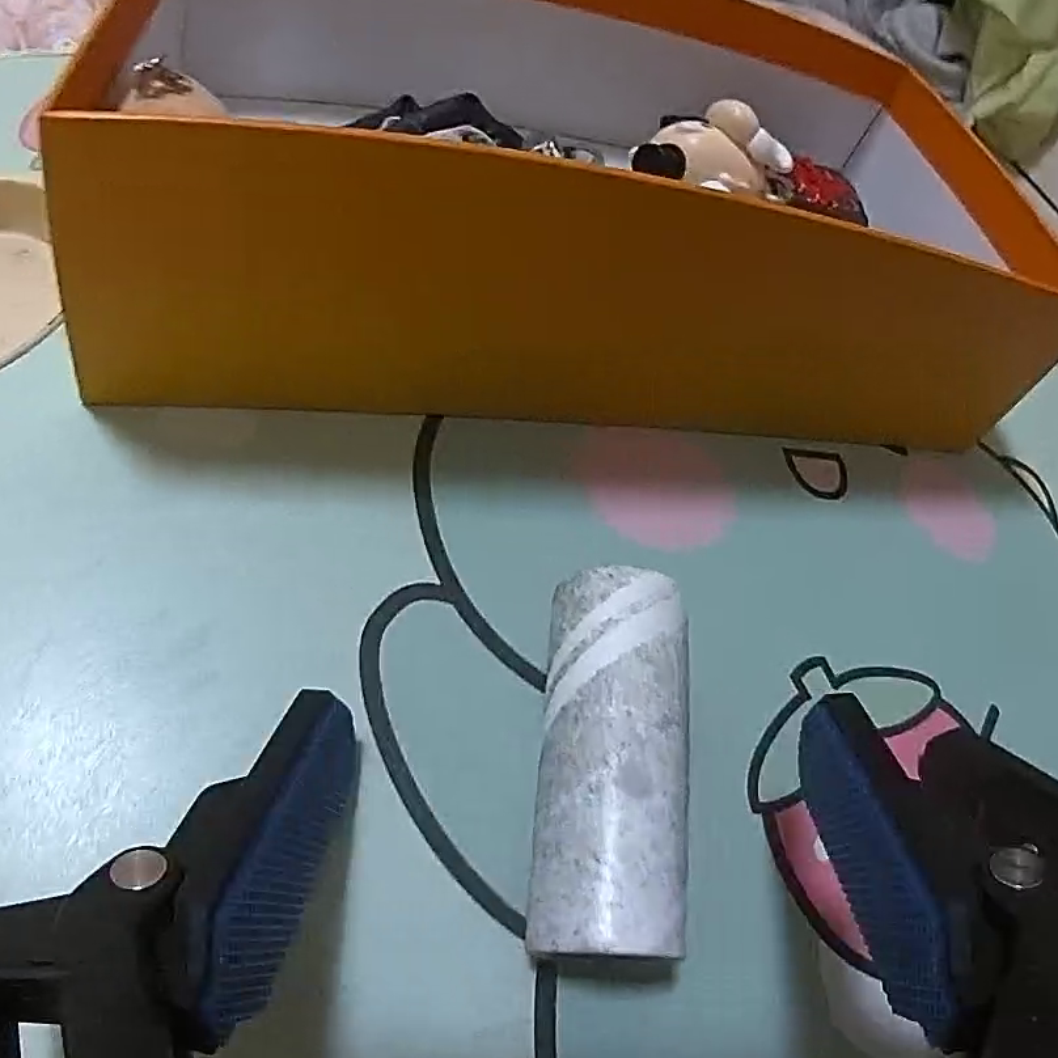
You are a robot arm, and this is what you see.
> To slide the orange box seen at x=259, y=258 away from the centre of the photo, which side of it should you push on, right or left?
Right.
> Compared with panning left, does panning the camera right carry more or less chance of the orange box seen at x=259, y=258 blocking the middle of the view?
Less.
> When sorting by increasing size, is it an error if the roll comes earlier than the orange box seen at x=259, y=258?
No.
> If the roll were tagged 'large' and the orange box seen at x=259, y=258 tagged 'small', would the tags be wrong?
Yes.
